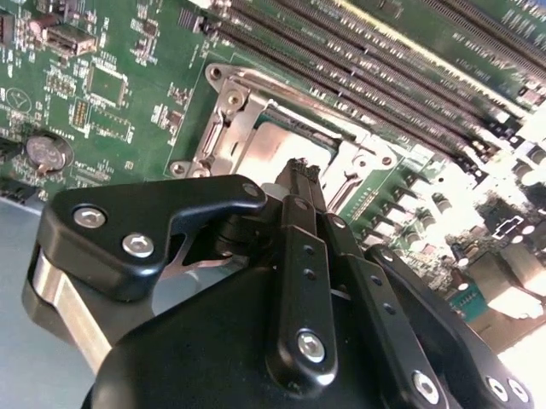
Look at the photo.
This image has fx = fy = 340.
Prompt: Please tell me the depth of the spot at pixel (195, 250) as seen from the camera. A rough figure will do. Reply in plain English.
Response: The image puts the spot at pixel (195, 250) at a depth of 11cm.

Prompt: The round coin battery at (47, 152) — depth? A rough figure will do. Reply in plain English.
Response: From where the picture was taken, the round coin battery at (47, 152) is about 18cm away.

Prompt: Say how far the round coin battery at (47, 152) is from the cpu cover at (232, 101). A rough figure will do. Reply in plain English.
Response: The distance from the round coin battery at (47, 152) to the cpu cover at (232, 101) is 10cm.

